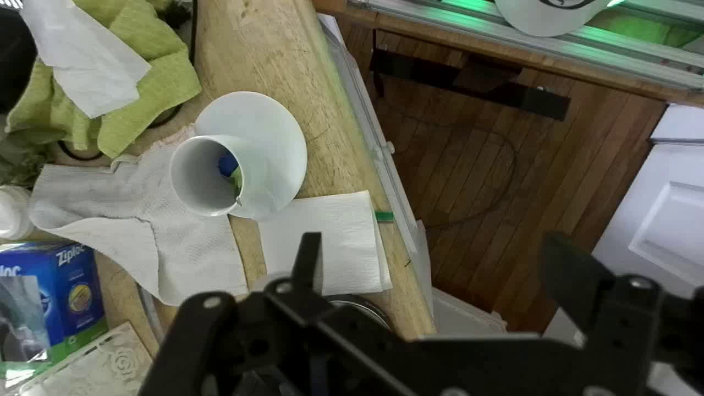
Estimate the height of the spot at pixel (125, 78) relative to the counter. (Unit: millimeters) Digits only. 57
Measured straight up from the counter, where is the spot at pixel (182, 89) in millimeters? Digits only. 20
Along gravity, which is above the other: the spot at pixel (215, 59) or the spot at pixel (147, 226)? spot at pixel (147, 226)
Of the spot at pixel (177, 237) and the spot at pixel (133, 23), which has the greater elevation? spot at pixel (133, 23)
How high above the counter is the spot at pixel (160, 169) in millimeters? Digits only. 15
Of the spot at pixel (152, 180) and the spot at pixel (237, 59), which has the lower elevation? spot at pixel (237, 59)
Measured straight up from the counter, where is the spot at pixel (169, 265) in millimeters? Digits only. 17
